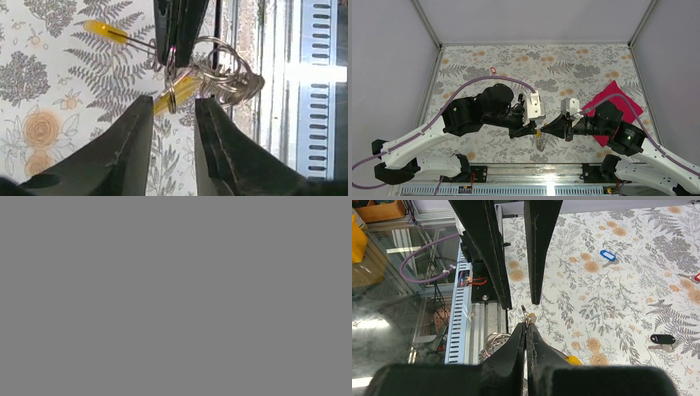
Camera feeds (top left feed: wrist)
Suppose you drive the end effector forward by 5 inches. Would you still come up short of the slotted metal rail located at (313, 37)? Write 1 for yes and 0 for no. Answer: 1
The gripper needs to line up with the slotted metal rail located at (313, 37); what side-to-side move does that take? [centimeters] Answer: 15 centimeters to the right
